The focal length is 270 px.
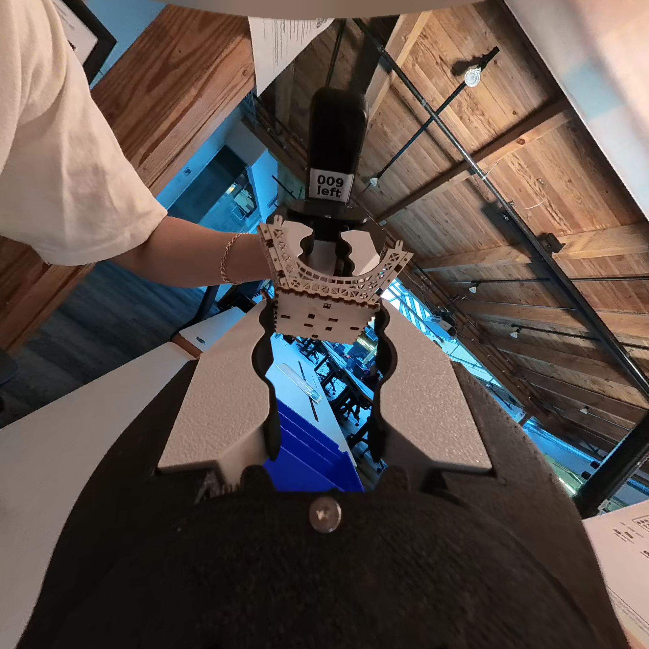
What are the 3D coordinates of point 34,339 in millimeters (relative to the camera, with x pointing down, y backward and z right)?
(79, -1397, -1485)

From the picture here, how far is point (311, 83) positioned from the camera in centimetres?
372.9

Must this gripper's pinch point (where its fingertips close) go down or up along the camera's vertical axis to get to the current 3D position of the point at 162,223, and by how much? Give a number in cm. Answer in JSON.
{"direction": "up", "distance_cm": 12.1}

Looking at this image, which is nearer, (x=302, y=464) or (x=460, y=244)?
(x=302, y=464)

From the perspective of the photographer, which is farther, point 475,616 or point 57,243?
point 57,243

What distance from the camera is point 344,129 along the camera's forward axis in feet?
0.687

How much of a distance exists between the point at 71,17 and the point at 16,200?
1.818 ft

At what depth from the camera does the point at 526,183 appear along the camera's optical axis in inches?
105.93

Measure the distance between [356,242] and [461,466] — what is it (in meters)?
0.170

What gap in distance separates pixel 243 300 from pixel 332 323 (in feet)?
11.161

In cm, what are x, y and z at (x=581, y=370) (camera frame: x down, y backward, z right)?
(73.0, -427.9, 404.5)

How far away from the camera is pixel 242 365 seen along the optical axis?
88 millimetres

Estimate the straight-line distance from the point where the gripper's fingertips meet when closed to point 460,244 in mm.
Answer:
4832

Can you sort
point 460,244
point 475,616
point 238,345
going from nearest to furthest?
point 475,616 < point 238,345 < point 460,244

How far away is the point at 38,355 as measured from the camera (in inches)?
52.43

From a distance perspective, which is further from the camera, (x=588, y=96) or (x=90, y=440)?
(x=588, y=96)

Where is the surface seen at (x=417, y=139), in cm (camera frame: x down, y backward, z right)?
(-220.4, -323.6, 110.7)

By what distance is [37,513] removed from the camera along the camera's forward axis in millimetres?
265

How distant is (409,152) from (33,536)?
13.945 feet

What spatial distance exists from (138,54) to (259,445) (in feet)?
3.232

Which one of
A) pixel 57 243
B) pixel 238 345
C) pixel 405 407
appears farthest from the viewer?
pixel 57 243

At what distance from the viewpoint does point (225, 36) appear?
671 millimetres

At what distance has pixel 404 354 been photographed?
9.4 cm

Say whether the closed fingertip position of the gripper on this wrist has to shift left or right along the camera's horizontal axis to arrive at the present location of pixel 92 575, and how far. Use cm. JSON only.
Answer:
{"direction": "left", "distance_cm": 3.9}

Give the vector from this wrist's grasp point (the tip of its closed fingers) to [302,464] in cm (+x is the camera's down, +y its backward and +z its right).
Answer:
(28.2, -36.5, -4.3)

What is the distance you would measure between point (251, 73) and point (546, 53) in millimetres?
1132

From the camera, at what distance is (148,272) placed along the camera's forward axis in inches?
14.95
